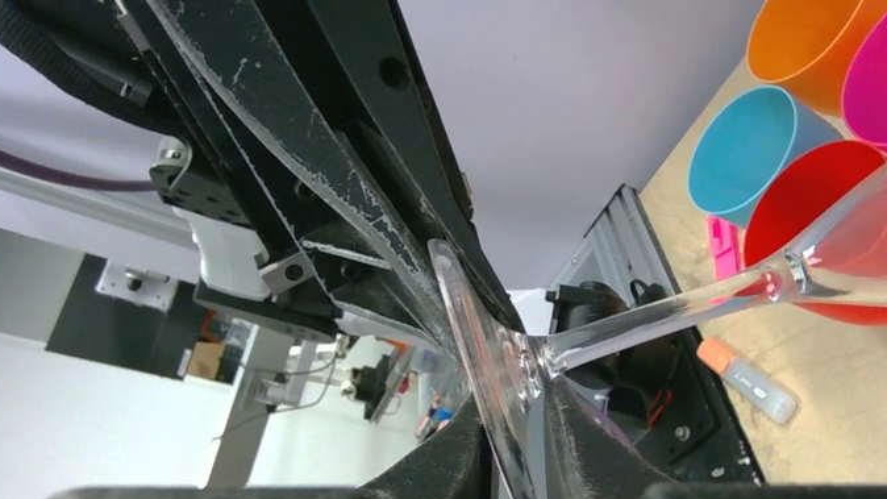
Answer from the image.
Discarding the one that sits higher in the picture, which of the orange cup seen at (807, 33) or the red cup seen at (833, 167) is kept?
=> the red cup
Scanning the photo bottom row first and moving up, which gets encountered later, the orange cup seen at (807, 33) or the red cup seen at (833, 167)?
=> the orange cup
Which image half, left or right, should the arm drop a lid in so it shares a side with the red cup seen at (833, 167)?
=> right
Would a person facing the camera need to reach to their left to get the orange cup seen at (807, 33)?
=> yes
